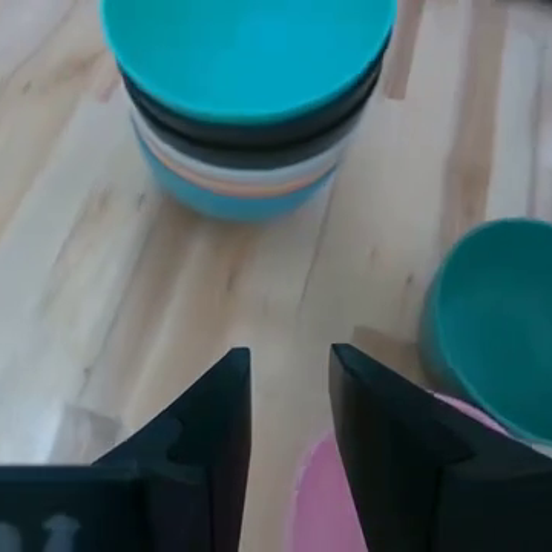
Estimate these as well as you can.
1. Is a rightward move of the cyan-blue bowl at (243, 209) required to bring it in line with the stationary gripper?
Yes
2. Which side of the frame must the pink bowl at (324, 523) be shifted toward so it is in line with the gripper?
Left
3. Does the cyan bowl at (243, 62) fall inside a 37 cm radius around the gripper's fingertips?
Yes
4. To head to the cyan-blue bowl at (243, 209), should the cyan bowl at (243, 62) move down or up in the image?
Down
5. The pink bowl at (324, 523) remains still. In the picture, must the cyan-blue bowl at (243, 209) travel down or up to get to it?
Down
